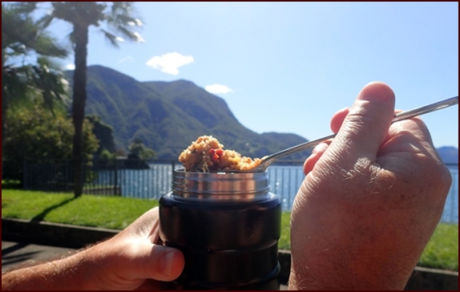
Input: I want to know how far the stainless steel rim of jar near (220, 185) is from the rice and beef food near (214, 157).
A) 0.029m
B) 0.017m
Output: A
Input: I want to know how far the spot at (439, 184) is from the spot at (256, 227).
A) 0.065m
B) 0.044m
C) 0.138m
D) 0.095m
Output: C
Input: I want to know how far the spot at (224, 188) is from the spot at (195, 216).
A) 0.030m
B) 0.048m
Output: A
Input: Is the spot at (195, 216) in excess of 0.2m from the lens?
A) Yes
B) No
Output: A
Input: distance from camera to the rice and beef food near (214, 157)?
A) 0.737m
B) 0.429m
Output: B
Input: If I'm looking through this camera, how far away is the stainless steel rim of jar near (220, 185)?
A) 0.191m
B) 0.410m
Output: B
